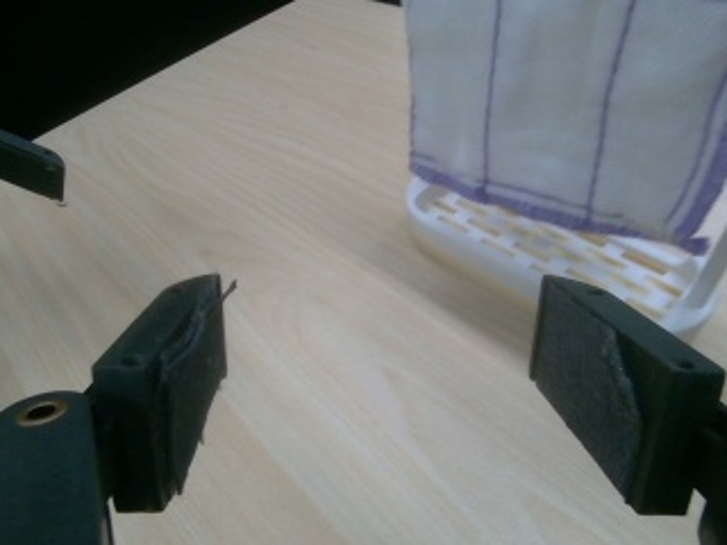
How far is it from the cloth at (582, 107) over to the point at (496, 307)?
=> 12.2 centimeters
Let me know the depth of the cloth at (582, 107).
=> 17.7 centimeters
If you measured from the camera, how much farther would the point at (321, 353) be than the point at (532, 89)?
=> 8.4 centimeters
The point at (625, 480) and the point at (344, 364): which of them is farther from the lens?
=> the point at (344, 364)
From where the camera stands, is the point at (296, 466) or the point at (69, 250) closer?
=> the point at (296, 466)
